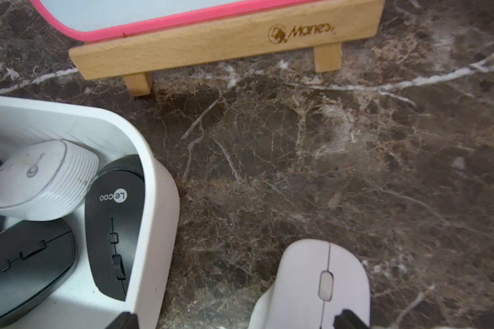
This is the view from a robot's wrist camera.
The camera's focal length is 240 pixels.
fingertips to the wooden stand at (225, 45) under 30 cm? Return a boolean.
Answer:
True
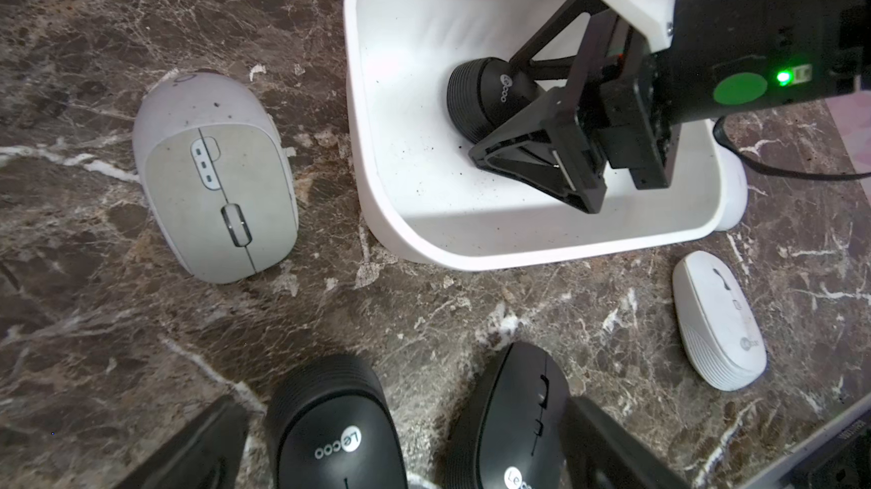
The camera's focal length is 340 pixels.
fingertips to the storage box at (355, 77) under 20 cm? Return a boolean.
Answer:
True
